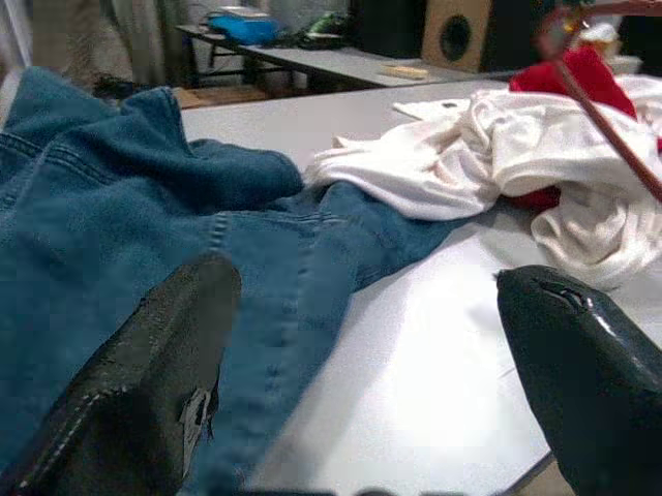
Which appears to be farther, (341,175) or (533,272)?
(341,175)

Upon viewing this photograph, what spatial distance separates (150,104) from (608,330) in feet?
1.056

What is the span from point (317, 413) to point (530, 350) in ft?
0.485

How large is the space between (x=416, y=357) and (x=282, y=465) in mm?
99

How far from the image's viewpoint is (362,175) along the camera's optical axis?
354 millimetres

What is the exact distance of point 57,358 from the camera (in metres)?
0.191

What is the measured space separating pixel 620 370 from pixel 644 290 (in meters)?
0.312

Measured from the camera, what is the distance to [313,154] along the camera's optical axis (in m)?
0.543

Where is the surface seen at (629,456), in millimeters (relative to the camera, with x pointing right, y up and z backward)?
(42, -30, -61)

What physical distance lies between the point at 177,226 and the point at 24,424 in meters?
0.128

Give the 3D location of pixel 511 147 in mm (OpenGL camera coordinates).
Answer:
(162, 94, -388)

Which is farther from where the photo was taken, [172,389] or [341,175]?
[341,175]

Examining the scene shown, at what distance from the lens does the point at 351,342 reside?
25.6 cm

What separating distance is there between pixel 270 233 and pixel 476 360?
150 millimetres

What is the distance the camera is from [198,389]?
7.8cm

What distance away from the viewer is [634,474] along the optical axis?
0.200ft

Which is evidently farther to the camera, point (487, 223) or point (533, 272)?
point (487, 223)

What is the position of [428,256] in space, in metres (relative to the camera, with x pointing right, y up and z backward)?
(0.076, -0.006, -0.343)

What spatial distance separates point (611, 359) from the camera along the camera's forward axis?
6.3cm

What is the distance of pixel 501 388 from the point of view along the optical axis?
9.12 inches

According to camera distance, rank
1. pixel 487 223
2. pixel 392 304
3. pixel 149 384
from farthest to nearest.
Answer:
pixel 487 223 → pixel 392 304 → pixel 149 384

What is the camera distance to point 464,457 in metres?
0.196

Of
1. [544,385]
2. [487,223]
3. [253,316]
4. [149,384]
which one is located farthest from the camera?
[487,223]
